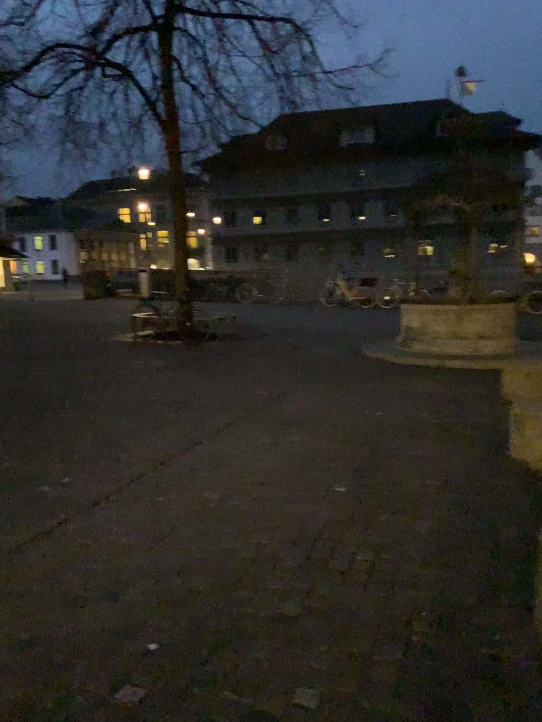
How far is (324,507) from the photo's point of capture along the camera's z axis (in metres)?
3.35

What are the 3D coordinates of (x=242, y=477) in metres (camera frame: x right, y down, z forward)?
(-0.18, 0.81, 3.86)

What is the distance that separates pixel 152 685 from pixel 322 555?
1082mm

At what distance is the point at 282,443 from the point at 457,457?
1302 mm

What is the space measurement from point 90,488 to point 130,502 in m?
0.36

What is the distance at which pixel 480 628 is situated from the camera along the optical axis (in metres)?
2.19

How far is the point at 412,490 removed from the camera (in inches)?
141

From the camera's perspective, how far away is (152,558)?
2730 millimetres

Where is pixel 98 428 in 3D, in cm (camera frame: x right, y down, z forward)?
(-142, 63, 490)

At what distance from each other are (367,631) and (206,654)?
592mm

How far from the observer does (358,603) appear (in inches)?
92.9

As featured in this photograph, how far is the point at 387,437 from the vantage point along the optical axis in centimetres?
472

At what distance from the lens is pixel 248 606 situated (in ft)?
7.68

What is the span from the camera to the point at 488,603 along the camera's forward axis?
2.36 m

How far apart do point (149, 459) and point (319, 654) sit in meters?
2.37

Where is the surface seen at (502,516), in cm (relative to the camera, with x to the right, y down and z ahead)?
(127, 89, 322)

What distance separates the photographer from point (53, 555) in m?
2.75
